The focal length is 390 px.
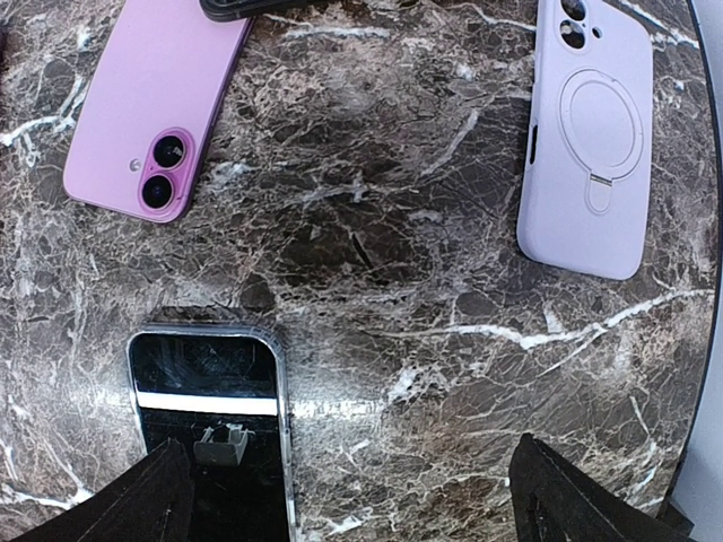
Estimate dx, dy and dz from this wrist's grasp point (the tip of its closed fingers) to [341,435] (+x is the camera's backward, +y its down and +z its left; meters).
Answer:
(-0.082, 0.027, 0.005)

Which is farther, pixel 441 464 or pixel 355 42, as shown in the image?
pixel 441 464

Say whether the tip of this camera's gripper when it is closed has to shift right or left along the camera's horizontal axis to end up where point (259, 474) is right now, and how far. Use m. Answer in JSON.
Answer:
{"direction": "left", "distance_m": 0.044}

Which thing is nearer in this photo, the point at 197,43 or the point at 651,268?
the point at 197,43

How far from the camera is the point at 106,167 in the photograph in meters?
0.147

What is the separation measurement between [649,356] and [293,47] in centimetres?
25.8

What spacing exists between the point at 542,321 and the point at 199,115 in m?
0.186

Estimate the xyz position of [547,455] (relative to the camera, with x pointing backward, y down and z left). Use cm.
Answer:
(-8.1, 4.6, -4.9)

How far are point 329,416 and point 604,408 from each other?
0.160 m

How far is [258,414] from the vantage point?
0.160m

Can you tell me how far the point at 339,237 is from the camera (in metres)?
0.165

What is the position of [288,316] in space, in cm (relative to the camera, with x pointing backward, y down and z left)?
(-16.7, 2.0, 2.7)

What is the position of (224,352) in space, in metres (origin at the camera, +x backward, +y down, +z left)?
(-0.156, 0.034, 0.054)

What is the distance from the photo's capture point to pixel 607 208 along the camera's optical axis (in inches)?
6.25

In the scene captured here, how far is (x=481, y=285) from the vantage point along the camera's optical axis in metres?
0.171

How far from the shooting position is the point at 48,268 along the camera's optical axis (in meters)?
0.157

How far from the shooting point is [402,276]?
168 millimetres

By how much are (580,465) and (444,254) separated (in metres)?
0.162

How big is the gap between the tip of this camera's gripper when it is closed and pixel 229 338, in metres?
0.084

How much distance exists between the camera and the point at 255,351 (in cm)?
15.7

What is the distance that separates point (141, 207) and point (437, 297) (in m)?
0.137

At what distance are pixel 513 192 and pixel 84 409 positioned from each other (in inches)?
9.70

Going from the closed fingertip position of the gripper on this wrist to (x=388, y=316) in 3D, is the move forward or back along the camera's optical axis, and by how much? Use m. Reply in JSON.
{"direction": "forward", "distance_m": 0.076}

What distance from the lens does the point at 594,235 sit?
0.160m
